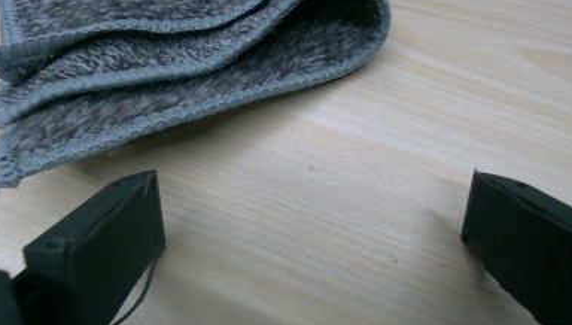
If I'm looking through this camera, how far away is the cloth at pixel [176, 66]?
In camera coordinates, the cloth at pixel [176, 66] has a depth of 110 mm.
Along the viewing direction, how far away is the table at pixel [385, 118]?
The camera sees the table at pixel [385, 118] at a depth of 124 mm.
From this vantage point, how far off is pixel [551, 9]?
Pixel [551, 9] lies at roughly 149 mm from the camera.
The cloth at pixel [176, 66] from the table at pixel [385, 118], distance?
As the crow flies, the cloth at pixel [176, 66] to the table at pixel [385, 118] is 78 mm.
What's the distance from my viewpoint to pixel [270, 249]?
Pixel [270, 249] sits 102 mm from the camera.
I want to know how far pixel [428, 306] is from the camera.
Pixel [428, 306] lies at roughly 95 mm from the camera.
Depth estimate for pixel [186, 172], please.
Measured from the camera, pixel [186, 172] is 112 mm away.
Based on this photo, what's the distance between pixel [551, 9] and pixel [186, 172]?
Taking depth into account, pixel [551, 9] and pixel [186, 172] are 177 mm apart.
